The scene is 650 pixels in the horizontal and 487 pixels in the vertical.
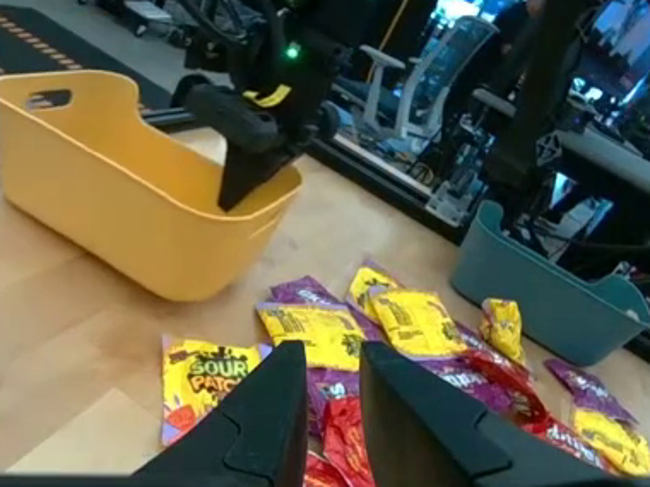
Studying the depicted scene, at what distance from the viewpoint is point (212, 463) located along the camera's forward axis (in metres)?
0.059

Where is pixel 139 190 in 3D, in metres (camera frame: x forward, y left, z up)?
(0.328, 0.112, 0.032)

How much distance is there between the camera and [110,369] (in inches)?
11.74

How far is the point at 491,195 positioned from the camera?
0.745m

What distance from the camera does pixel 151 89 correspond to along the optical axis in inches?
130.30

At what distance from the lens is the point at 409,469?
7.6 centimetres

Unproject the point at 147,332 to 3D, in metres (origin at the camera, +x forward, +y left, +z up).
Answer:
(0.338, 0.111, -0.056)

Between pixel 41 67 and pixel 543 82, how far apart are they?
2.911 meters

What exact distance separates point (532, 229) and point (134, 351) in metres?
0.582

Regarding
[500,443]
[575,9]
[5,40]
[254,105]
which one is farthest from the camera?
[5,40]

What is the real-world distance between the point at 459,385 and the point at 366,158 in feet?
1.575

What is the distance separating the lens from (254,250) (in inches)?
14.89

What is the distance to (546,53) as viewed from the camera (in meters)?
0.601

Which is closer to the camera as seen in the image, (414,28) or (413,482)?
(413,482)

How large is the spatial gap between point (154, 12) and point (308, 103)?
4.517 m

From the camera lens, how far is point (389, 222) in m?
0.707

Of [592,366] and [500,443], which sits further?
[592,366]

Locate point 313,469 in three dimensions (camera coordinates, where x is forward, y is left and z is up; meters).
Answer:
(0.295, 0.006, -0.123)

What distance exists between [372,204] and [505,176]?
166 mm

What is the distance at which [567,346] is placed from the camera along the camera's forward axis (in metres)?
0.587

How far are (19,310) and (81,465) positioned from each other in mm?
107

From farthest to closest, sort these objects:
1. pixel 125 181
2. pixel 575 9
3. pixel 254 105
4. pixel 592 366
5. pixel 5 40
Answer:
pixel 5 40 > pixel 592 366 > pixel 575 9 > pixel 254 105 > pixel 125 181

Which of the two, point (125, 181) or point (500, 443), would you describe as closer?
point (500, 443)
